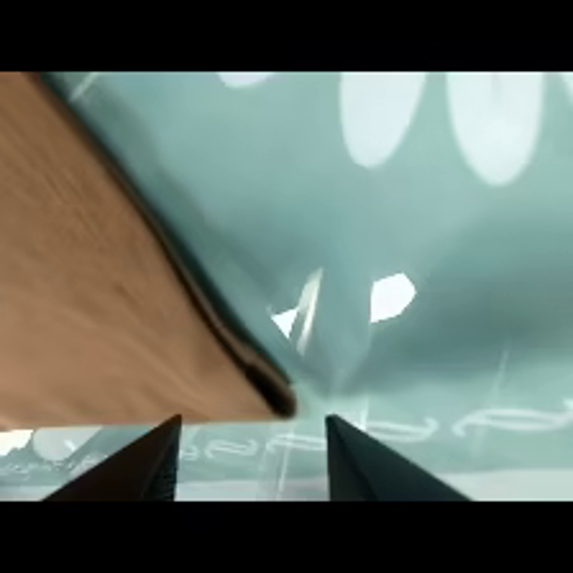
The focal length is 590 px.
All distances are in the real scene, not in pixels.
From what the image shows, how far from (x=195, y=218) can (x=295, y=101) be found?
0.161ft

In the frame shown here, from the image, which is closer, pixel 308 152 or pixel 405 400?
pixel 308 152

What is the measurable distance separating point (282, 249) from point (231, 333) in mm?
47

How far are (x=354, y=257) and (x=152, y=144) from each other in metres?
0.06

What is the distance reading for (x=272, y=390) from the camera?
212mm

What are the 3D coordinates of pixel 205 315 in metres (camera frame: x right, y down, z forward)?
(-0.014, -0.001, 0.194)

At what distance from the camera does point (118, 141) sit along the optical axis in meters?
0.16

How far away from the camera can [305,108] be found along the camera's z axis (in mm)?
128

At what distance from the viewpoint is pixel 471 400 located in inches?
6.83

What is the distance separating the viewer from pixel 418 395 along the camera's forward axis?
182 millimetres

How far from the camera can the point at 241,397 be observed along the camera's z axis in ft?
0.74

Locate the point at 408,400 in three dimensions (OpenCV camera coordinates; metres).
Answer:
(0.050, 0.026, 0.186)

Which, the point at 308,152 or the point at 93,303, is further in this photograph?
the point at 93,303

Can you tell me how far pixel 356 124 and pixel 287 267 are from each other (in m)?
0.05

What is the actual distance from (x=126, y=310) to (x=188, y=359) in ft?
0.10

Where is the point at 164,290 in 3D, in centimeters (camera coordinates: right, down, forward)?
(-2.8, -0.9, 19.4)

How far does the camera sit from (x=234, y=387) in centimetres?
22.1

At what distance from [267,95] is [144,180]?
1.88 inches

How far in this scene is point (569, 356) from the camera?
0.483 ft

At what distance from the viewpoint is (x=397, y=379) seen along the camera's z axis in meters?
0.18
